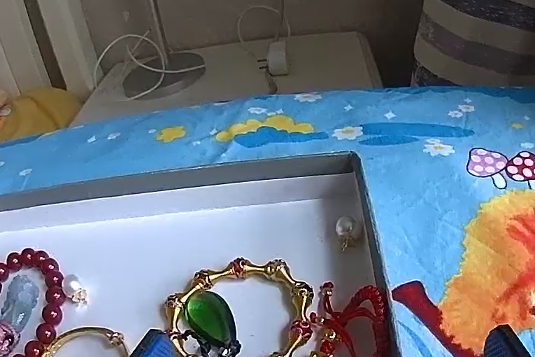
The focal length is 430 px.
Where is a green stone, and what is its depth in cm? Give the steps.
Pixel: (210, 319)
Edges: (191, 330), (230, 309)
Size in pixels = √((230 − 191)² + (330 − 309)²) = 44 px
Physical size ≈ 2.0 cm
Depth = focal length × physical size ÷ size in pixels = 430 × 2.0 ÷ 44 = 19.5 cm
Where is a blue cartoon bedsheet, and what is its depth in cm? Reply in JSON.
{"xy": [529, 208], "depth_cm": 24.1}
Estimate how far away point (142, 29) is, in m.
0.73
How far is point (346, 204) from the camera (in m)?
0.24
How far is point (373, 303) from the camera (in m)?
0.18
